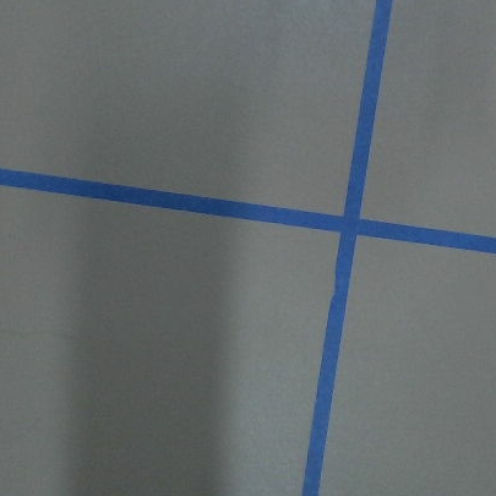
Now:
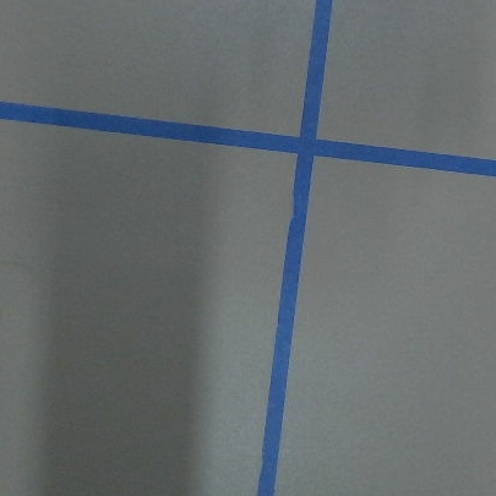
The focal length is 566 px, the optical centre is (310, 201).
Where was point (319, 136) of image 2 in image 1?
[362, 216]
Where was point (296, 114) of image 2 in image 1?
[341, 193]
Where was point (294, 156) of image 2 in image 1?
[337, 234]
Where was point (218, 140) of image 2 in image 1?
[263, 217]
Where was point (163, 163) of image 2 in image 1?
[208, 239]
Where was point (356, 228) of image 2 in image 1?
[397, 307]
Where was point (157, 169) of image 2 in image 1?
[202, 245]
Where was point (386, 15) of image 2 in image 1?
[432, 97]
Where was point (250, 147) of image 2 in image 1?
[294, 225]
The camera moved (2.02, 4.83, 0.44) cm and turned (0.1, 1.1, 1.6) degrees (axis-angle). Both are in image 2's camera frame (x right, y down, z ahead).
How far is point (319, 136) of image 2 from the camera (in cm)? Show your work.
In image 1: (362, 216)
Lens distortion: small
Without the rotation = (362, 216) rotated by (-0.1, -1.1, -1.6) degrees = (351, 216)
Shift in y = 216 - 136 = 80 px
Pixels from centre = 216 - 201 = 15 px
Depth = (focal length * move down - pixels from centre * move ahead) / shift = (566 * 4.83 - 15 * 0.44) / 80 = (2733.78 - 6.6) / 80 = 2727.18 / 80 = 34.1 cm
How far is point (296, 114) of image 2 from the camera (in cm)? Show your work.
In image 1: (341, 193)
Lens distortion: small
Without the rotation = (341, 193) rotated by (-0.1, -1.1, -1.6) degrees = (330, 193)
Shift in y = 193 - 114 = 79 px
Pixels from centre = 193 - 201 = -8 px
Depth = (focal length * move down - pixels from centre * move ahead) / shift = (566 * 4.83 - (-8) * 0.44) / 79 = (2733.78 - (-3.52)) / 79 = 2737.3 / 79 = 34.6 cm
